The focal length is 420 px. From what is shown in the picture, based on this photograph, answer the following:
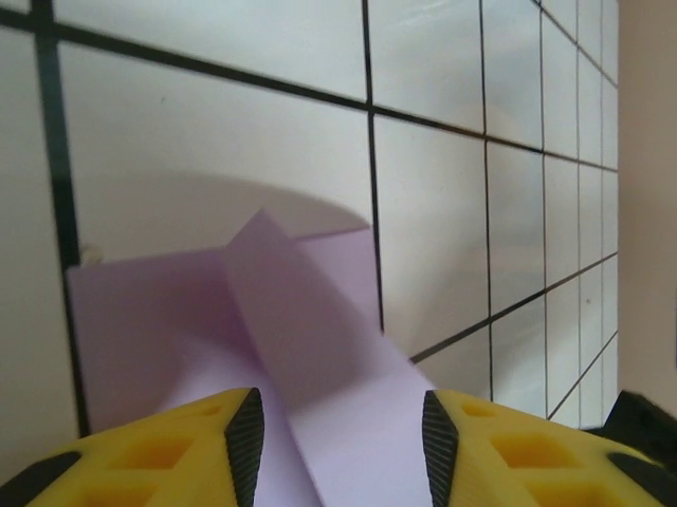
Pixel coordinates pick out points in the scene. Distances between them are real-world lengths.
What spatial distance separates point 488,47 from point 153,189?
0.205 metres

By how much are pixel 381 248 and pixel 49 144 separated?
108 millimetres

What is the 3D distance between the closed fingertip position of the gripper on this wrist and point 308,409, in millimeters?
38

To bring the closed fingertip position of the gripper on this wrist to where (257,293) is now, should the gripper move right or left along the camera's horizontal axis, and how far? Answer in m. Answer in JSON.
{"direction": "left", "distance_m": 0.023}

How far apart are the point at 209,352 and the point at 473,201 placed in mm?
158

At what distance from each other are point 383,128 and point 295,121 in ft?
0.146

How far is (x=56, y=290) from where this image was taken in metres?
0.081

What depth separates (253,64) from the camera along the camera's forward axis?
11.4 cm

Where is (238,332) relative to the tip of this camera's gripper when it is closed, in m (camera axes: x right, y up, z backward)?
(-0.028, 0.014, -0.018)

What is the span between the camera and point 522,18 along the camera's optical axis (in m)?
0.261

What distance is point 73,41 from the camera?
82 millimetres

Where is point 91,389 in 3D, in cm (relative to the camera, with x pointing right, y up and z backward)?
(-5.1, -2.8, -8.6)

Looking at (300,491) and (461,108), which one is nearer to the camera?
(300,491)

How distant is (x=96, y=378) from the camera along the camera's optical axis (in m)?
0.086

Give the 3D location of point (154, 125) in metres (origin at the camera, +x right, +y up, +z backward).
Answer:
(-0.041, 0.030, -0.094)

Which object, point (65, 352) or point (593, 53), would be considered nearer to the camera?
point (65, 352)

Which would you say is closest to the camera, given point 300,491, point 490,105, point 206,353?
point 206,353

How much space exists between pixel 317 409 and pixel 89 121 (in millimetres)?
99

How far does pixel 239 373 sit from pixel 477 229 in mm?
153

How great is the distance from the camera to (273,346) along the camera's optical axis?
0.393ft

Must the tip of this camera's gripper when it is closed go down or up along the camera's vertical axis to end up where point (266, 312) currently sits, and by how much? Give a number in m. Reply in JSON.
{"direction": "up", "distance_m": 0.018}

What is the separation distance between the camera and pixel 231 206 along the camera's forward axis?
0.359ft

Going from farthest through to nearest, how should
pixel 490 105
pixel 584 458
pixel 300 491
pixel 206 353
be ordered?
pixel 490 105
pixel 300 491
pixel 206 353
pixel 584 458

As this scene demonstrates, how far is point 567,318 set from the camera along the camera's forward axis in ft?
1.152

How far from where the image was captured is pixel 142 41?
9.2 centimetres

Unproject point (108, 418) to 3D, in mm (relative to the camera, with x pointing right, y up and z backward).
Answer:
(-48, -35, -88)

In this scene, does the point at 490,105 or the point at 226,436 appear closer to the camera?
the point at 226,436
